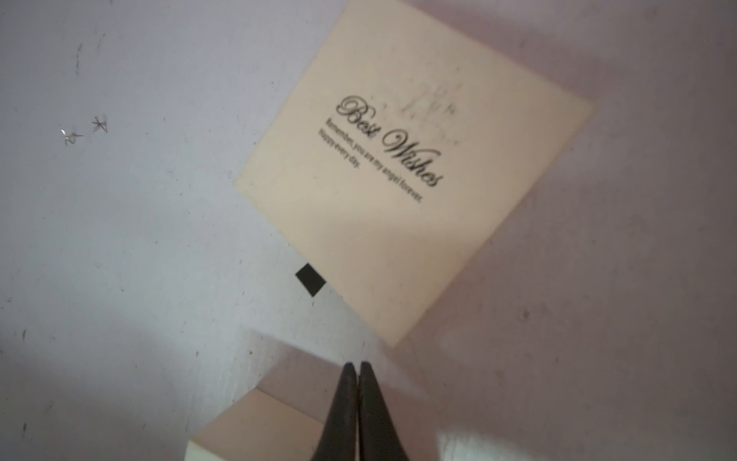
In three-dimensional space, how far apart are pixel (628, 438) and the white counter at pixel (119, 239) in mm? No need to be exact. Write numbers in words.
two hundred sixty-five millimetres

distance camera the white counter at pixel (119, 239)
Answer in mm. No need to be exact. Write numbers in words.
one hundred sixty-nine millimetres

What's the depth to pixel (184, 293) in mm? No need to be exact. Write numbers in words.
one hundred forty-seven millimetres

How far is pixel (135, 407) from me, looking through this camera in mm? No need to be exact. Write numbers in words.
one hundred fifty-five millimetres

